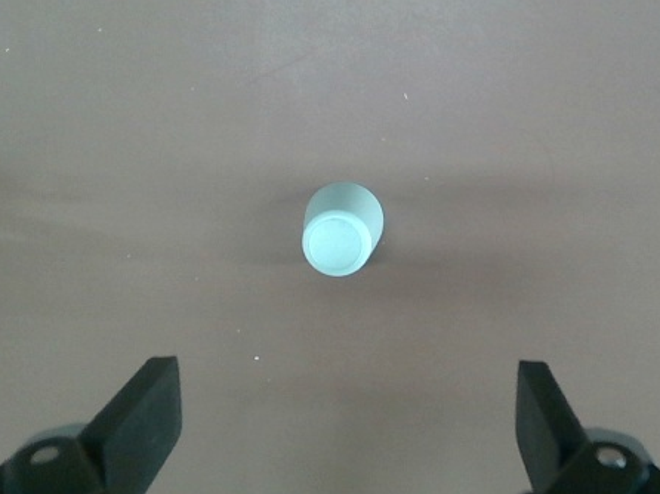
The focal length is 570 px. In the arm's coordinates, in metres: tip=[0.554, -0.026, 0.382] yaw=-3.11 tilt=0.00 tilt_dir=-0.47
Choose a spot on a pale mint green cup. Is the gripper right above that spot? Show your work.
Pale mint green cup: pixel (345, 212)
Spot straight below the gripper: (378, 183)
Offset right in the image ≈ -0.025 m
Offset up in the image ≈ -0.012 m
Image right, in the arm's axes = (cos(yaw), sin(yaw)) = (cos(-3.11), sin(-3.11)) = (-1.000, -0.032)
Image up, in the arm's axes = (-sin(yaw), cos(yaw)) = (0.032, -1.000)
Move = offset right * image right + offset up * image up = -0.025 * (-1.000, -0.032) + (-0.012) * (0.032, -1.000) = (0.025, 0.013) m
Goal = tip + move = (0.554, -0.026) + (0.025, 0.013) = (0.579, -0.013) m
Length of the move = sqrt(0.025^2 + 0.013^2) = 0.028 m
Lined up (within 0.02 m)? 0.028 >= 0.02, so no
